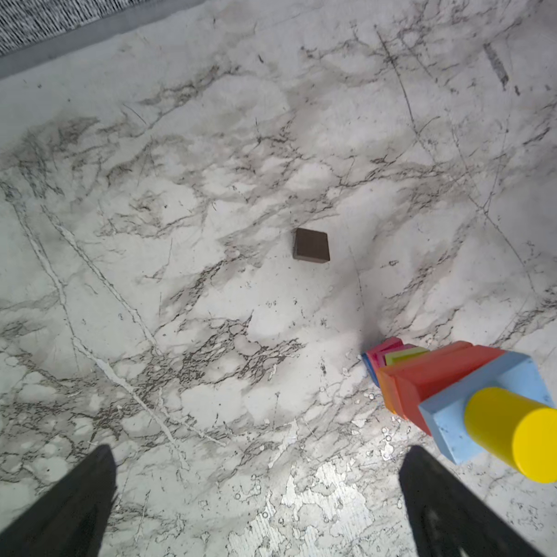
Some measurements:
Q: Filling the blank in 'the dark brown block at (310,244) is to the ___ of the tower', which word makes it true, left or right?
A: left
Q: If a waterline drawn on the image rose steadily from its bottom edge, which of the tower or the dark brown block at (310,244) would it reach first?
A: the tower
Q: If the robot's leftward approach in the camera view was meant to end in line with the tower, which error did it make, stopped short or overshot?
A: overshot
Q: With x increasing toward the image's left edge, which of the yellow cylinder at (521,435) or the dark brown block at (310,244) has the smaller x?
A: the yellow cylinder
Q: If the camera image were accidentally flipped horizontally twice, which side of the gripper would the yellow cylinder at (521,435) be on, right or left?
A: right
